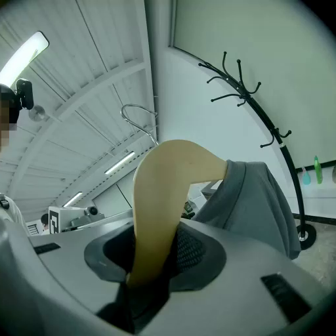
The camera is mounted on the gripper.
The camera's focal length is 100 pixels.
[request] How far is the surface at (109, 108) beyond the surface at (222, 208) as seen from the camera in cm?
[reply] 135.5 centimeters
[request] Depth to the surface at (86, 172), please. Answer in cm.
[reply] 250.4 centimeters
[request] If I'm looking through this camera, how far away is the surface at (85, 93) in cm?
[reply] 83.4 centimeters
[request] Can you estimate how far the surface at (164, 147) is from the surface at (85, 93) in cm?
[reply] 157.4 centimeters
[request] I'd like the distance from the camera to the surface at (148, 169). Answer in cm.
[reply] 8.7 centimeters
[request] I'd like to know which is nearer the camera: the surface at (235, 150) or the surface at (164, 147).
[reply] The surface at (164, 147)
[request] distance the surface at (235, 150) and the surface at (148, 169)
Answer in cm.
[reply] 139.7 centimeters
